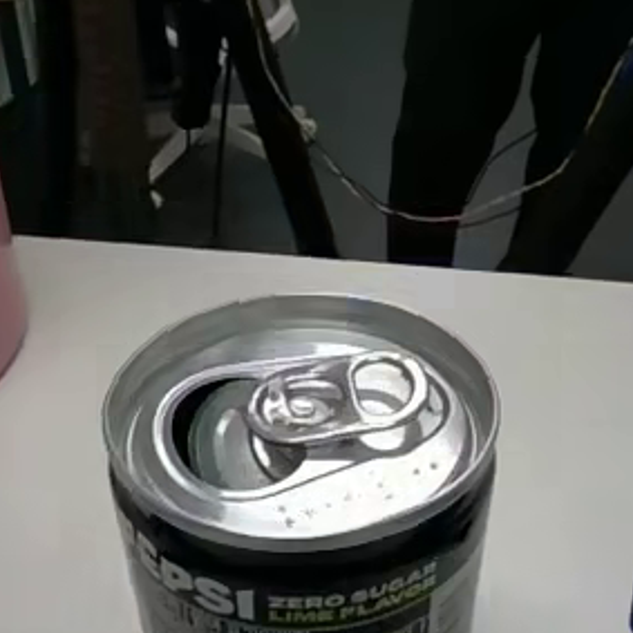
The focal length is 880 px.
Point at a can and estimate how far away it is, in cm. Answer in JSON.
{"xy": [305, 535], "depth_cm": 9.7}
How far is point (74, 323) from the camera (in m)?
0.323
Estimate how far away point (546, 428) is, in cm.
26.9
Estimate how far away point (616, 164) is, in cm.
58.4
